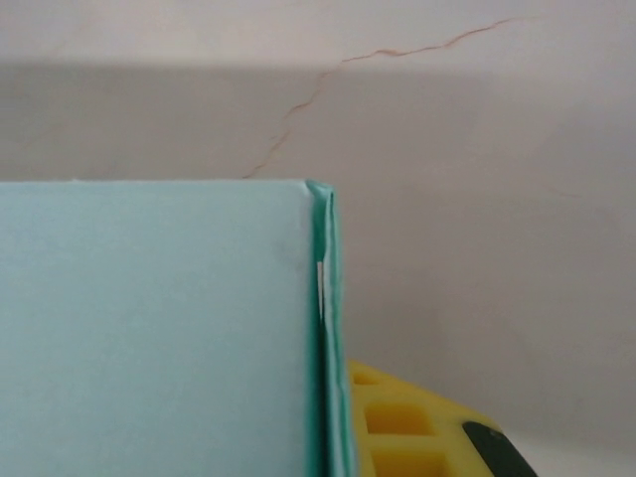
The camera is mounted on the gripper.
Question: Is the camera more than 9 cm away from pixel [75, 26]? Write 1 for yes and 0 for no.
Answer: 1

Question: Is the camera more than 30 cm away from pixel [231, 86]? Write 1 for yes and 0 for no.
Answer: 0

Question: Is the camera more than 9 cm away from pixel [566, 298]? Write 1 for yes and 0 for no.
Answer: 1

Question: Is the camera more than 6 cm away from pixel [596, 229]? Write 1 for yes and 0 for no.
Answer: 1

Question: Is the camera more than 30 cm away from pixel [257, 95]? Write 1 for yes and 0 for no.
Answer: 0

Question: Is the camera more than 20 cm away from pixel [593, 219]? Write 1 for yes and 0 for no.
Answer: 0

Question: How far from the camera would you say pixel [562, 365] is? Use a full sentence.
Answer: The scene depth at pixel [562, 365] is 11.9 cm.

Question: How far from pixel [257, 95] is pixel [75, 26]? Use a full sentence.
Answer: The actual distance between pixel [75, 26] and pixel [257, 95] is close to 10.6 cm.

